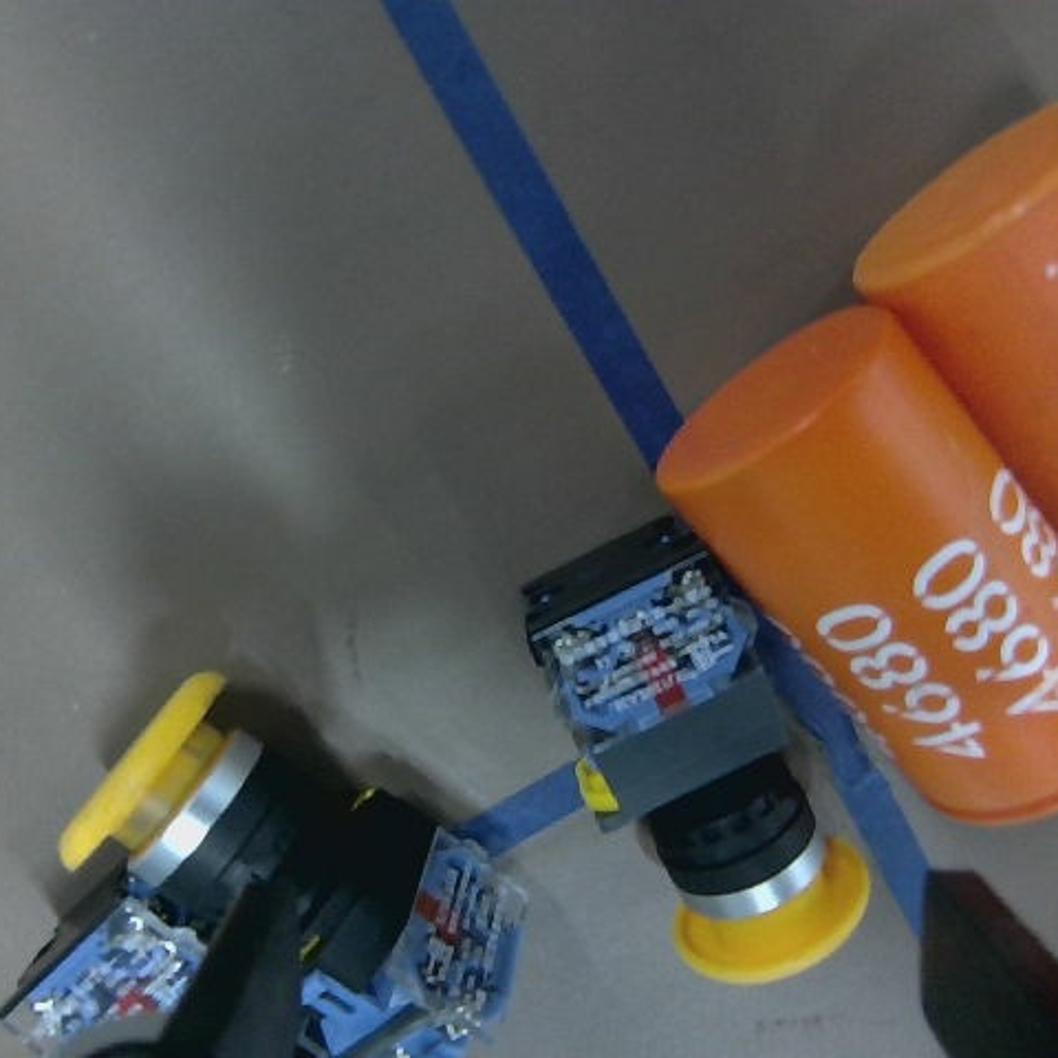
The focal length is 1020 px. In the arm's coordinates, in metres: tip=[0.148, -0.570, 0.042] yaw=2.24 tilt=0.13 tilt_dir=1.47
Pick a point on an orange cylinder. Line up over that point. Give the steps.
Orange cylinder: pixel (836, 474)
Going straight down, the gripper lands at: (561, 768)
Error right in the picture ~ 0.036 m
Error up in the picture ~ 0.065 m
Picture right, in the arm's axes = (cos(yaw), sin(yaw)) = (cos(2.24), sin(2.24)) = (-0.620, 0.784)
Picture up, in the arm's axes = (-sin(yaw), cos(yaw)) = (-0.784, -0.620)
Move = error right * picture right + error up * picture up = 0.036 * (-0.620, 0.784) + 0.065 * (-0.784, -0.620) = (-0.073, -0.012) m
Goal = tip + move = (0.148, -0.570) + (-0.073, -0.012) = (0.075, -0.582) m
Length of the move = sqrt((-0.073)**2 + (-0.012)**2) = 0.074 m
Lined up before the move (within 0.02 m)? 0.074 >= 0.02, so no
